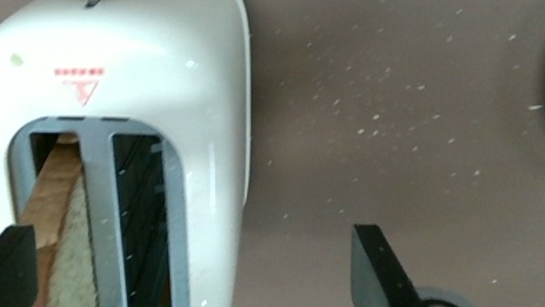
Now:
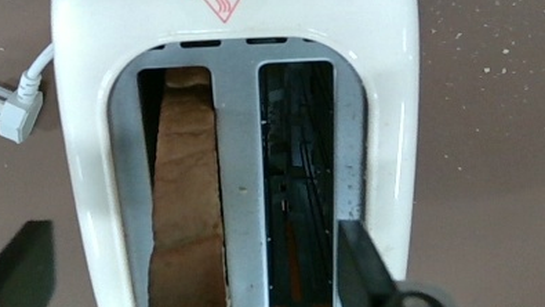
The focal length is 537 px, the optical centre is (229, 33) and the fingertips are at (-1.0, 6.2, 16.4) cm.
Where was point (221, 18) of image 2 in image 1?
[81, 103]
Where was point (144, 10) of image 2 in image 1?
[29, 95]
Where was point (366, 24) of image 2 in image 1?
[179, 113]
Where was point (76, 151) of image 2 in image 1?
out of view
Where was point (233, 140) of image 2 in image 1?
[96, 184]
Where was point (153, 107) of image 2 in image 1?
[44, 157]
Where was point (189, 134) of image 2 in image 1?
[56, 180]
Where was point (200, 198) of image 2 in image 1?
[47, 225]
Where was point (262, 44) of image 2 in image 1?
[112, 121]
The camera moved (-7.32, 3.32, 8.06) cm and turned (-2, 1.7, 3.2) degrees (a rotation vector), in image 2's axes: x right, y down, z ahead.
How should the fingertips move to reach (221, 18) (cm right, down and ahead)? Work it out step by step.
In image 1: (81, 103)
Lens distortion: small
Without the rotation = (81, 103) rotated by (2, -1.7, -3.2) degrees = (68, 93)
Parallax in x = 68 - 221 = -153 px
Pixels from centre = 68 - 229 = -161 px
Depth = (focal length * move right - pixels from centre * move ahead) / parallax = (537 * (-7.32) - (-161) * 8.06) / (-153) = (-3930.84 - (-1297.66)) / (-153) = -2633.18 / (-153) = 17.2 cm
Right of the camera = (x - centre x) * depth / focal length = (221 - 229) * 17.2 / 537 = -0.3 cm
Down from the camera = (y - centre y) * depth / focal length = (18 - 33) * 17.2 / 537 = -0.5 cm
Offset = (right, down, depth) - fingertips = (-0.3, -0.5, 17.2) - (-1.0, 6.2, 16.4) = (0.7, -6.7, 0.8) cm
Between the fingers? no
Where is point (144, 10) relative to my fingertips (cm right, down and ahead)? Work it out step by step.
In image 1: (29, 95)
Lens distortion: small
Without the rotation = (29, 95) rotated by (2, -1.7, -3.2) degrees = (15, 88)
Parallax in x = 15 - 144 = -129 px
Pixels from centre = 15 - 229 = -214 px
Depth = (focal length * move right - pixels from centre * move ahead) / parallax = (537 * (-7.32) - (-214) * 8.06) / (-129) = (-3930.84 - (-1724.84)) / (-129) = -2206 / (-129) = 17.1 cm
Right of the camera = (x - centre x) * depth / focal length = (144 - 229) * 17.1 / 537 = -2.7 cm
Down from the camera = (y - centre y) * depth / focal length = (10 - 33) * 17.1 / 537 = -0.7 cm
Offset = (right, down, depth) - fingertips = (-2.7, -0.7, 17.1) - (-1.0, 6.2, 16.4) = (-1.7, -6.9, 0.7) cm
Between the fingers? no
